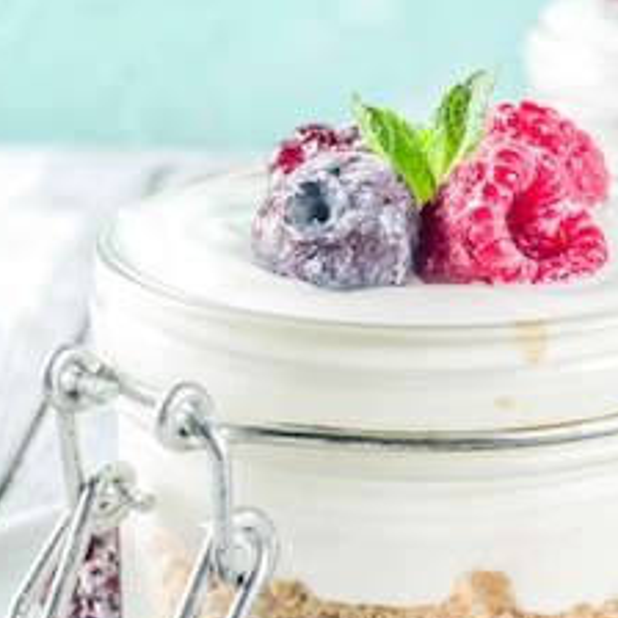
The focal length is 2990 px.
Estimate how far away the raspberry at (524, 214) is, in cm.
35.1
